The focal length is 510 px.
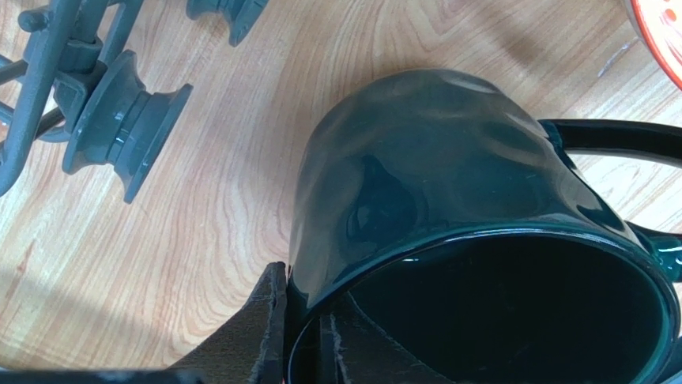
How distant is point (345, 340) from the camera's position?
8.8cm

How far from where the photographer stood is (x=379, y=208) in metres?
0.11

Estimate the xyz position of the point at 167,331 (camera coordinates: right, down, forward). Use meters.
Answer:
(-0.083, 0.066, 0.235)

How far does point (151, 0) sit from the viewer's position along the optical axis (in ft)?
0.56

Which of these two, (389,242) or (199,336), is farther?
(199,336)

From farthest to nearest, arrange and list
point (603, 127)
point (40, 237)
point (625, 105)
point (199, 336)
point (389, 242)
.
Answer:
point (199, 336), point (40, 237), point (625, 105), point (603, 127), point (389, 242)

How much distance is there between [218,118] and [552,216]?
0.418 feet

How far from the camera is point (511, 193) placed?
106 mm

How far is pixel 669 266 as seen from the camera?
121 millimetres

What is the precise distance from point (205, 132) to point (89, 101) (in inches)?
3.79

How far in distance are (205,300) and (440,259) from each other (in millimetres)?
109

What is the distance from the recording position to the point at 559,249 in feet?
0.50

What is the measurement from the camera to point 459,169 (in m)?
0.11

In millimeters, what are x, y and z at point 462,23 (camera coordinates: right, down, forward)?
(40, -55, 174)

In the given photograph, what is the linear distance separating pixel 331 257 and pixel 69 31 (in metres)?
0.07

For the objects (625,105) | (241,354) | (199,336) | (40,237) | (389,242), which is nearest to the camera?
(241,354)

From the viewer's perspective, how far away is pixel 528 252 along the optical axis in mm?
165

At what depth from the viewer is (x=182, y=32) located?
0.576 ft

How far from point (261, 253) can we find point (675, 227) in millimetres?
164

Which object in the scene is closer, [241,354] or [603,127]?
[241,354]

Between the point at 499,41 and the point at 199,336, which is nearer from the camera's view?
the point at 499,41

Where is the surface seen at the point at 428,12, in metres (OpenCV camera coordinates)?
(0.028, -0.059, 0.172)

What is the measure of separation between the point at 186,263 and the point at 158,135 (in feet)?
0.42
